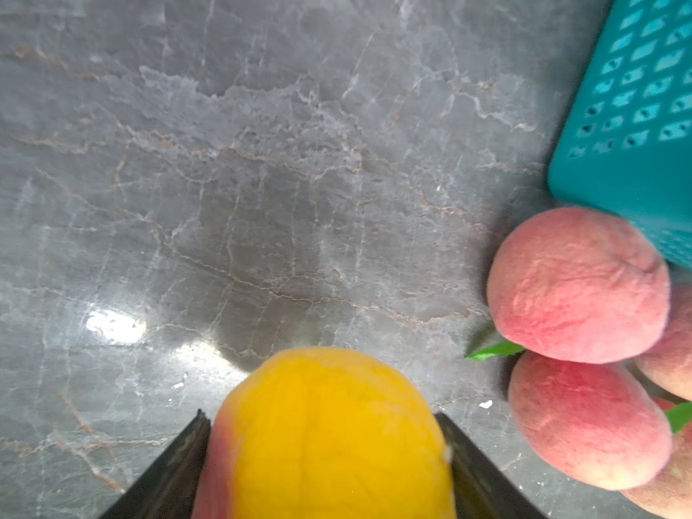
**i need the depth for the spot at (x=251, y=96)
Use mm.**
119 mm

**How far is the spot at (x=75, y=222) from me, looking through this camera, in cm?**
10 cm

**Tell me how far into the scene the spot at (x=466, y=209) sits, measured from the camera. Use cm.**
18 cm

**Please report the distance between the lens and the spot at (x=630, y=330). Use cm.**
14 cm

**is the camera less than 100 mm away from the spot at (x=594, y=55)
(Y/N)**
N

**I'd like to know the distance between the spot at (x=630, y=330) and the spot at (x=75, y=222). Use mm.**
235 mm

